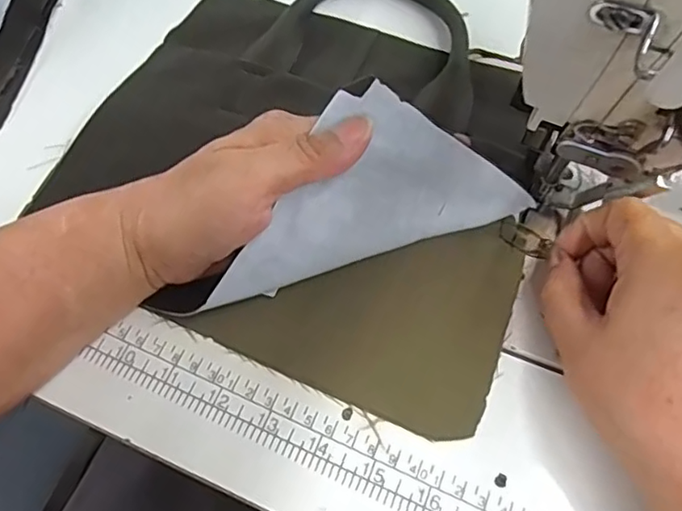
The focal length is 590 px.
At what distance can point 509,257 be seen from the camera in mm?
302

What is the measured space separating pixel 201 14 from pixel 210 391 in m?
0.245

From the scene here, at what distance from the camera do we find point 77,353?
271 mm

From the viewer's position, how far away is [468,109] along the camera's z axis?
1.114ft

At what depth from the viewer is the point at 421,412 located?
268 millimetres

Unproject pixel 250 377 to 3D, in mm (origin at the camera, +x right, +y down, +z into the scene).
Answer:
(-42, 56, 274)

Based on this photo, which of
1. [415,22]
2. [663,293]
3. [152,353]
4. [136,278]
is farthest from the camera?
[415,22]

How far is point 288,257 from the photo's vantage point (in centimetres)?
27.2

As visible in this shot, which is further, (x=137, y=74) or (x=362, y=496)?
(x=137, y=74)

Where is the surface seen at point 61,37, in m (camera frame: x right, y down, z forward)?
(-0.182, -0.142, 0.367)

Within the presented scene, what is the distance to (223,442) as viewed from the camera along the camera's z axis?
26.0 cm

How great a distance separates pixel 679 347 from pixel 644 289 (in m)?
0.024

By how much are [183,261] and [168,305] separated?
46 mm

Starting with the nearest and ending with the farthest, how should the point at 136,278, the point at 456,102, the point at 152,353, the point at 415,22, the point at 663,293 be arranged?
the point at 663,293, the point at 136,278, the point at 152,353, the point at 456,102, the point at 415,22

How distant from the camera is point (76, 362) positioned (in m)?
0.274

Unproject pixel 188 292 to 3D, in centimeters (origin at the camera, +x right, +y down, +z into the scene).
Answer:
(-7.4, 1.8, 28.2)

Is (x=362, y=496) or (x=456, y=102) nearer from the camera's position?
(x=362, y=496)

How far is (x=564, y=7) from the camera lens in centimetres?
17.5

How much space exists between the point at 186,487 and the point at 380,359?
0.668 ft

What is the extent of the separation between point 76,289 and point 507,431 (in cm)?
19.5

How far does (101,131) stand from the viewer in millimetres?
328

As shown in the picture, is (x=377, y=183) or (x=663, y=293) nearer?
(x=663, y=293)

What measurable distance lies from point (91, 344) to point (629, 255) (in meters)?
0.241
